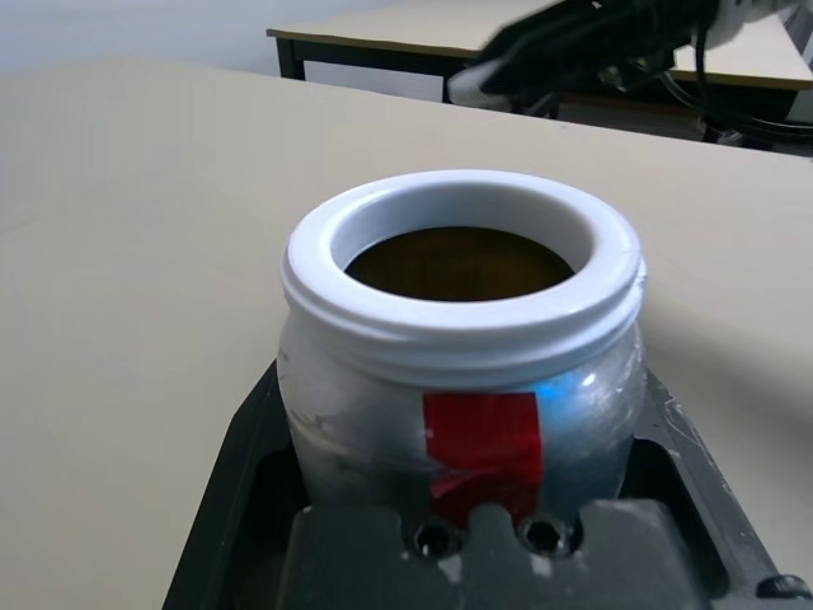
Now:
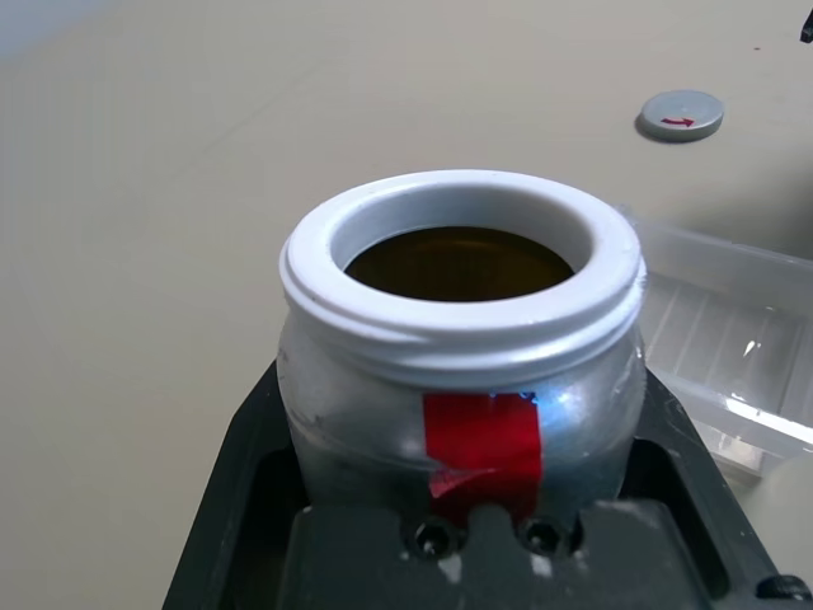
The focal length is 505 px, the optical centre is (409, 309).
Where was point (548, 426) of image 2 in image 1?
moved
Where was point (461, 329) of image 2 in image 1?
moved
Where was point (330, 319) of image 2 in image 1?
moved
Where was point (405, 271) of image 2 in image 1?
moved
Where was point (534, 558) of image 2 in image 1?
on the gripper
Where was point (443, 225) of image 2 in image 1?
moved
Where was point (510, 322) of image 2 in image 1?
moved
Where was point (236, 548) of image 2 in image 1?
on the gripper
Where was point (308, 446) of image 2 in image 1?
on the gripper
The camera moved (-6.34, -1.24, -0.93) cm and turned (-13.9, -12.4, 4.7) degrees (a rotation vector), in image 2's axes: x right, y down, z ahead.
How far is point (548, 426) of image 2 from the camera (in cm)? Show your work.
Match in image 1: it moved, so can't triangulate
Depth by eye ≈ 6.9 cm
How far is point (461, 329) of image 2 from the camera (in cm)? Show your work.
Match in image 1: it moved, so can't triangulate
Depth by eye ≈ 6.3 cm
